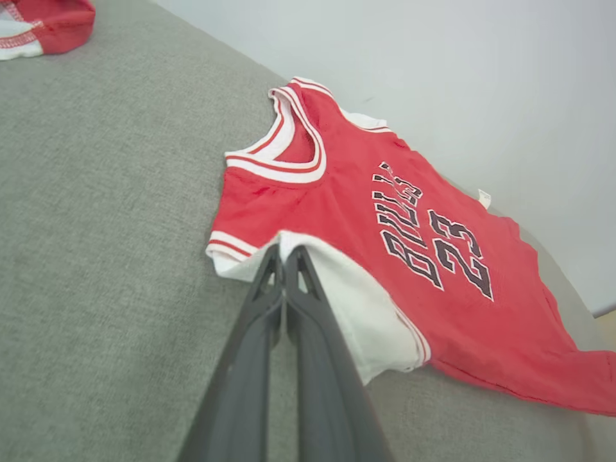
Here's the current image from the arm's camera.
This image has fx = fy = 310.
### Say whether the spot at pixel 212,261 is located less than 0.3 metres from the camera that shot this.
Yes.

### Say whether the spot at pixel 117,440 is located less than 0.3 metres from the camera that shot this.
Yes.

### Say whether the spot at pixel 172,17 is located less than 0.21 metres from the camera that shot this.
No.

